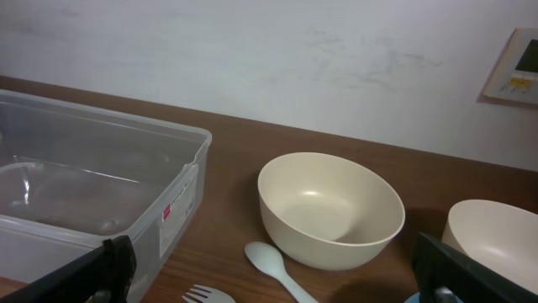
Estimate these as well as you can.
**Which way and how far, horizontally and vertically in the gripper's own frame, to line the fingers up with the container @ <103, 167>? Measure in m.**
Left 0.230 meters, then down 0.109 meters

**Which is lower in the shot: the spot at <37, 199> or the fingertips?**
The fingertips

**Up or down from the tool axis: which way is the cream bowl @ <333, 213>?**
Down

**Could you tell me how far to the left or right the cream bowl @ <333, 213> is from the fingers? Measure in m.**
Right 0.091 meters

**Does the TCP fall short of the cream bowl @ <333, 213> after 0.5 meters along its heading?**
No

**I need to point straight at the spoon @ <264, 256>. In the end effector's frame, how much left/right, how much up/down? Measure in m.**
Left 0.003 meters, then down 0.154 meters

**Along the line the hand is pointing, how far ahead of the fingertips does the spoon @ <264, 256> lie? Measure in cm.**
Roughly 14.8 centimeters

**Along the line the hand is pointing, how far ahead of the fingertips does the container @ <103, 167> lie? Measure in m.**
Roughly 0.262 meters

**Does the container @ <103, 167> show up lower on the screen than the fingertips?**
No

